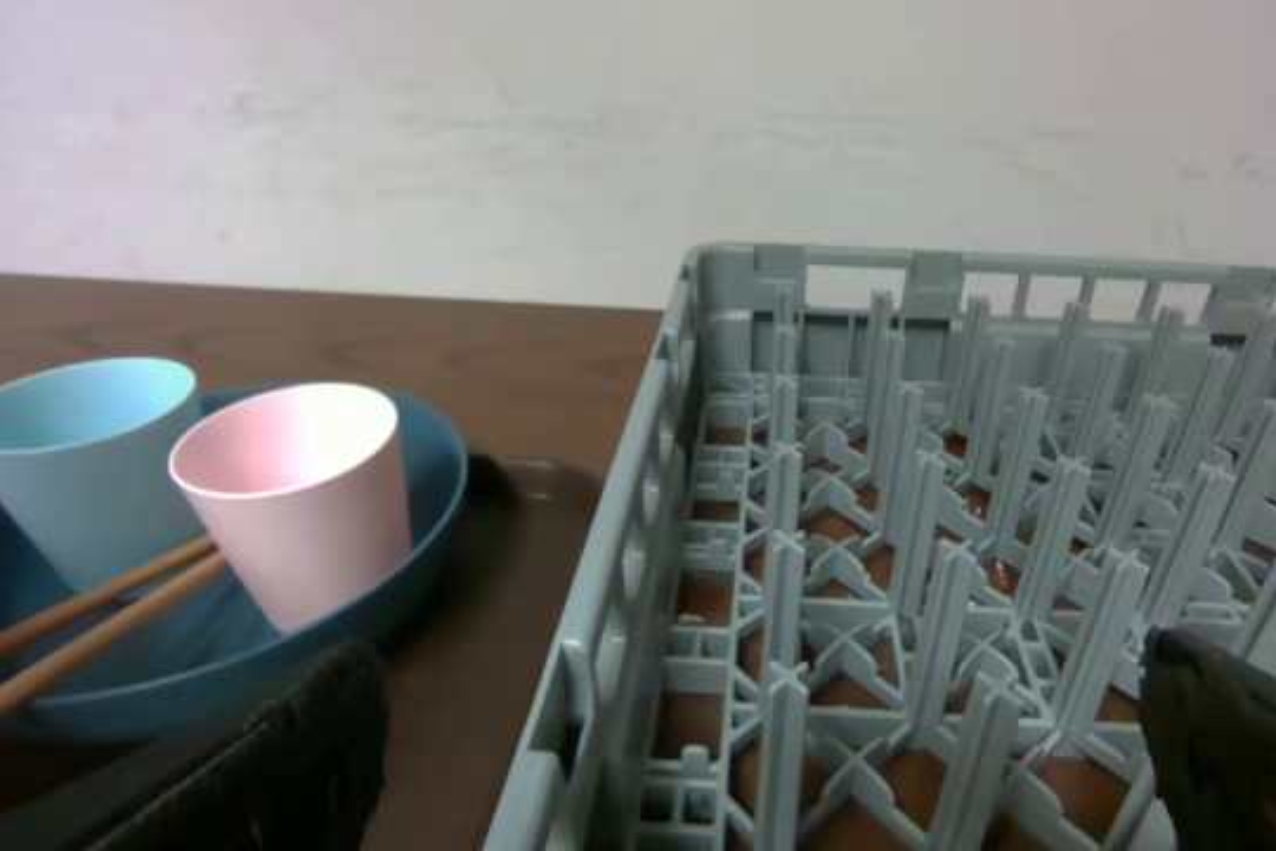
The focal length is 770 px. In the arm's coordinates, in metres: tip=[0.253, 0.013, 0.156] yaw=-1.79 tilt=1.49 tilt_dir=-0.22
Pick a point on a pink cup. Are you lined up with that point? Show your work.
Pink cup: pixel (331, 528)
Spot straight below the gripper: below the image
Offset right in the image ≈ -0.147 m
Offset up in the image ≈ 0.149 m
Image right, in the arm's axes = (cos(yaw), sin(yaw)) = (cos(-1.79), sin(-1.79)) = (-0.217, -0.976)
Image up, in the arm's axes = (-sin(yaw), cos(yaw)) = (0.976, -0.217)
Move = offset right × image right + offset up × image up = -0.147 × (-0.217, -0.976) + 0.149 × (0.976, -0.217) = (0.177, 0.111) m
Target = tip + move = (0.253, 0.013) + (0.177, 0.111) = (0.430, 0.124) m
Length of the move = √(0.177² + 0.111²) = 0.209 m
Lined up (within 0.02 m)? 0.209 ≥ 0.02, so no
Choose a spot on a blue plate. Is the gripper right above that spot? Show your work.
Blue plate: pixel (168, 693)
Spot straight below the gripper: below the image
Offset right in the image ≈ -0.179 m
Offset up in the image ≈ 0.097 m
Image right, in the arm's axes = (cos(yaw), sin(yaw)) = (cos(-1.79), sin(-1.79)) = (-0.217, -0.976)
Image up, in the arm's axes = (-sin(yaw), cos(yaw)) = (0.976, -0.217)
Move = offset right × image right + offset up × image up = -0.179 × (-0.217, -0.976) + 0.097 × (0.976, -0.217) = (0.134, 0.154) m
Target = tip + move = (0.253, 0.013) + (0.134, 0.154) = (0.387, 0.167) m
Length of the move = √(0.134² + 0.154²) = 0.204 m
Lined up (within 0.02 m)? 0.204 ≥ 0.02, so no
